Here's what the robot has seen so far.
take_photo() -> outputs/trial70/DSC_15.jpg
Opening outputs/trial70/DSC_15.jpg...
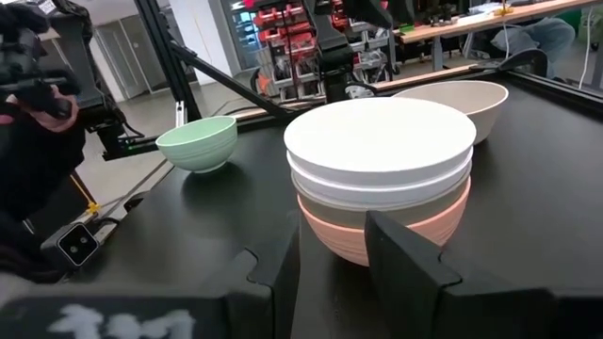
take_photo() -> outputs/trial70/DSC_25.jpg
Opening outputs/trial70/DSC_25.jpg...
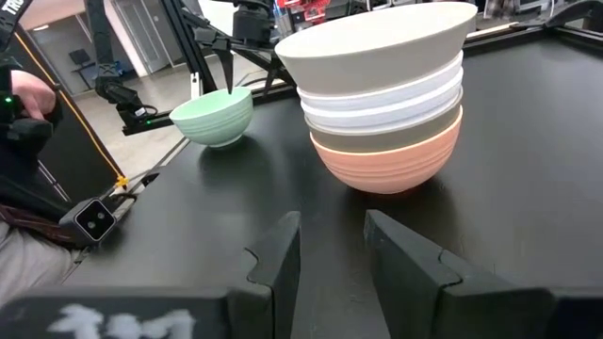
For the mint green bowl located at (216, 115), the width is 0.13 m.
